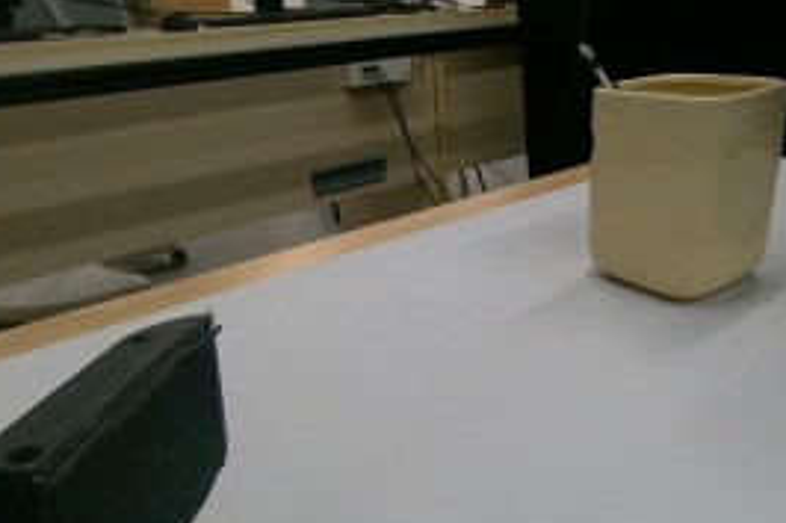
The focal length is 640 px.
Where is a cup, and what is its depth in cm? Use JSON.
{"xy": [687, 128], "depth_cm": 30.7}
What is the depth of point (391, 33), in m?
1.245
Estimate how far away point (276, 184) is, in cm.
148.1
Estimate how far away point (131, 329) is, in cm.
35.8
